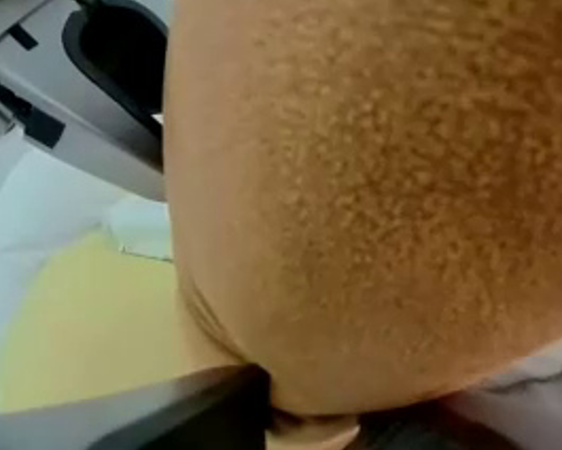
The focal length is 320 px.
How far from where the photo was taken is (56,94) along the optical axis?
94 mm

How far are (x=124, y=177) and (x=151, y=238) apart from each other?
26.1cm

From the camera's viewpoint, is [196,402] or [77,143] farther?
[77,143]

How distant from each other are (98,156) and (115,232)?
31.5 cm

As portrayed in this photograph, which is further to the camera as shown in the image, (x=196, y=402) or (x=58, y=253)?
(x=58, y=253)

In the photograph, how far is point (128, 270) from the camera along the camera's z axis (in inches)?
13.95

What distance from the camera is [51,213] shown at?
43.6 cm

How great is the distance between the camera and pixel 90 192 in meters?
0.442

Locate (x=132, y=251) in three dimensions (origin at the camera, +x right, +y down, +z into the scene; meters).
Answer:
(-0.180, 0.032, 0.374)

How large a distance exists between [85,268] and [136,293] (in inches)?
4.00

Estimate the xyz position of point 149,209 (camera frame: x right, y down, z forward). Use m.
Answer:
(-0.156, -0.018, 0.371)

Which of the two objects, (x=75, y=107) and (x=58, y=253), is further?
(x=58, y=253)

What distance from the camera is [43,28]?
0.095 metres

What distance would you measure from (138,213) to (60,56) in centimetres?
29.6

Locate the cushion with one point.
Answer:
(535, 39)

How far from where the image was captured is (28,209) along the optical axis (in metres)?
0.443

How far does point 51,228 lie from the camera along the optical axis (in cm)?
42.8

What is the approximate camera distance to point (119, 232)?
1.267 feet
